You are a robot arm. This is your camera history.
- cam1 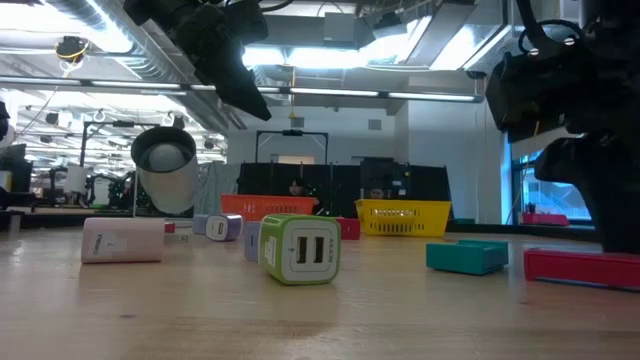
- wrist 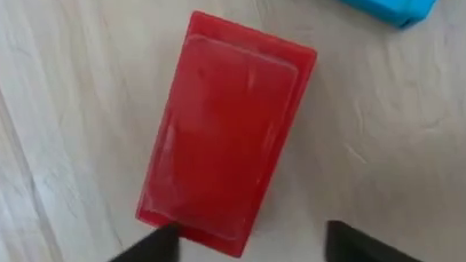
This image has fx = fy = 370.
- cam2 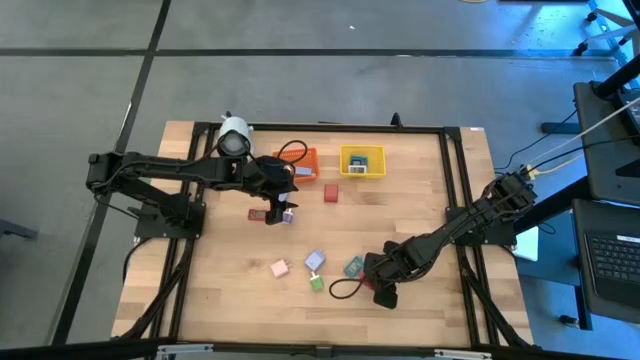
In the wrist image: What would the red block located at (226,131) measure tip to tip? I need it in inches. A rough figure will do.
2 inches
